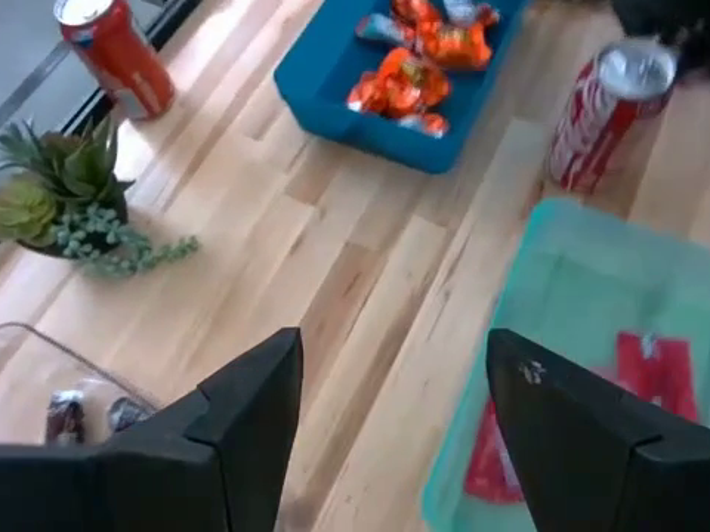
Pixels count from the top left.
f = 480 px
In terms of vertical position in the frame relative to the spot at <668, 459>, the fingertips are further up.
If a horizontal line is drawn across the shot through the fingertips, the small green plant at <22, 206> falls above it.
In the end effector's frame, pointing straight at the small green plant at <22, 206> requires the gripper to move down.
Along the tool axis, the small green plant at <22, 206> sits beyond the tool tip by 0.296 m.
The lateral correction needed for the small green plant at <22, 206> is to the left.
